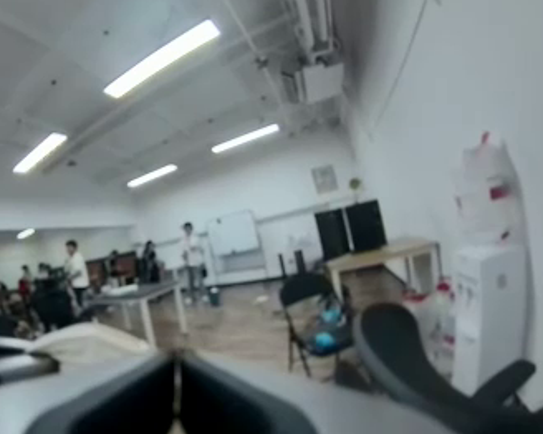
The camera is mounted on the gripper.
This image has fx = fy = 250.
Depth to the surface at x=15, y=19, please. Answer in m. 1.19
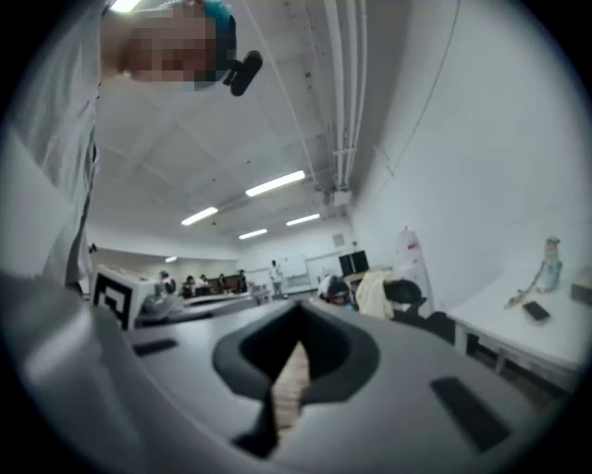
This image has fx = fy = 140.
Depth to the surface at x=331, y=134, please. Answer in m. 2.17
